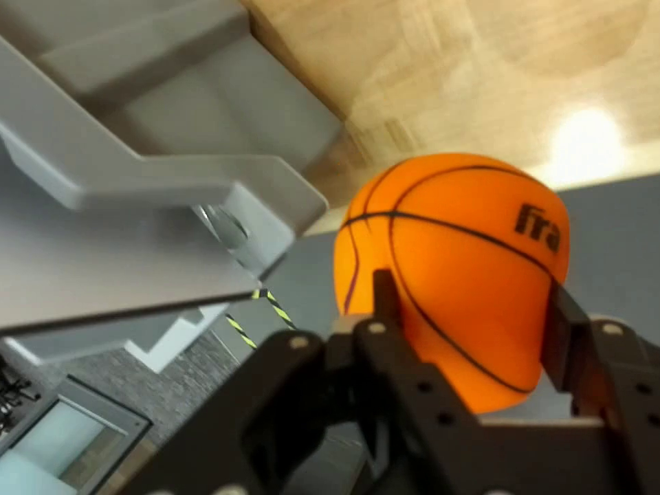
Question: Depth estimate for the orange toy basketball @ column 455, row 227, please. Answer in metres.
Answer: 0.150 m.

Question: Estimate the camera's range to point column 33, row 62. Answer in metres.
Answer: 0.219 m.

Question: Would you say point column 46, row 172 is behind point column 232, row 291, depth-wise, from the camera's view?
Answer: Nope.

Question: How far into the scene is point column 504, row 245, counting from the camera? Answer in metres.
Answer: 0.149 m.

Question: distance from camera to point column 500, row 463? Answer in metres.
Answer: 0.072 m.

